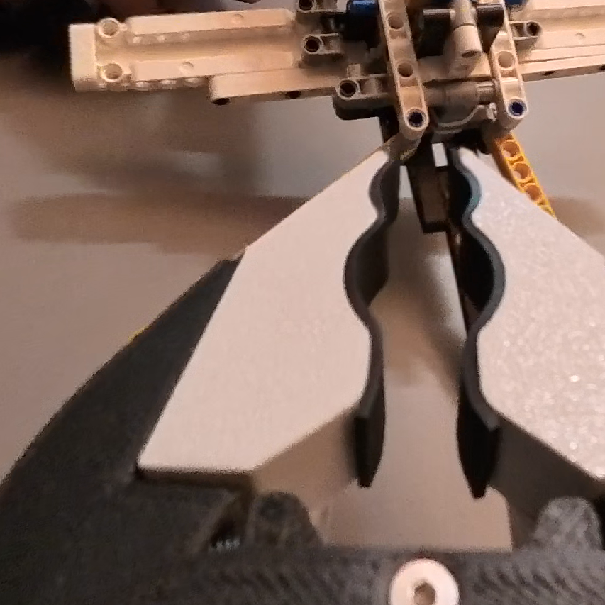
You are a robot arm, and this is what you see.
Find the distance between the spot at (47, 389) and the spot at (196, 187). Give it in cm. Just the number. 8.4
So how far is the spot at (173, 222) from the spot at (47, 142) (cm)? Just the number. 6.2
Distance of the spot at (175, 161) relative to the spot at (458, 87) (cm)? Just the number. 12.8
